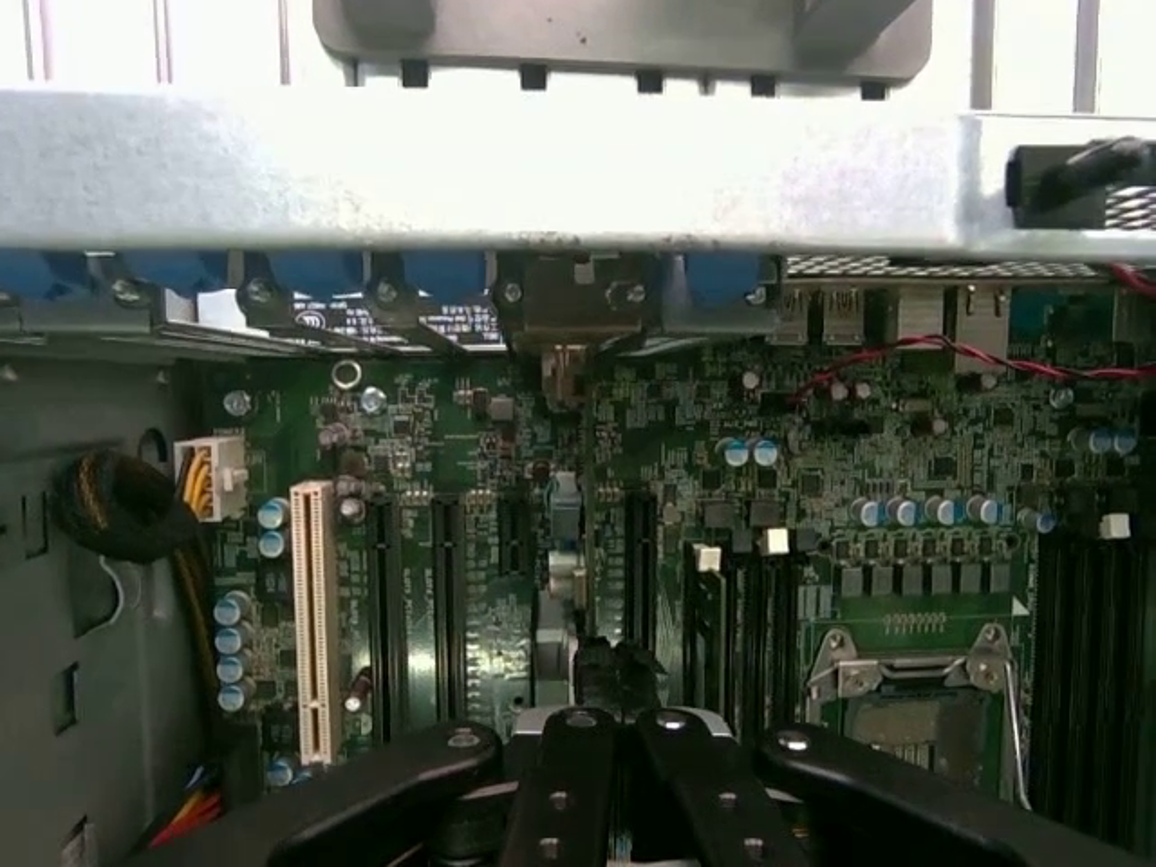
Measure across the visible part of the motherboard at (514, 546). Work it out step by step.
Actual span ≈ 27.3 cm
Edges: (214, 540), (1039, 557)
Span in the image = √((1039 - 214)² + (557 - 540)²) = 825 px
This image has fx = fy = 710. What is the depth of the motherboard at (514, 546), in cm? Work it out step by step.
Depth = focal length · actual span / span in the image = 710 · 27.3 / 825 = 23.5 cm
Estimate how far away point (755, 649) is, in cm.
23.5
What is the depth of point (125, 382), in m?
0.19
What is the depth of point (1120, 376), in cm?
23.6
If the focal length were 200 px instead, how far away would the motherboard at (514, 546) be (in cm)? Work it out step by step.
Depth = focal length · actual span / span in the image = 200 · 27.3 / 825 = 6.6 cm
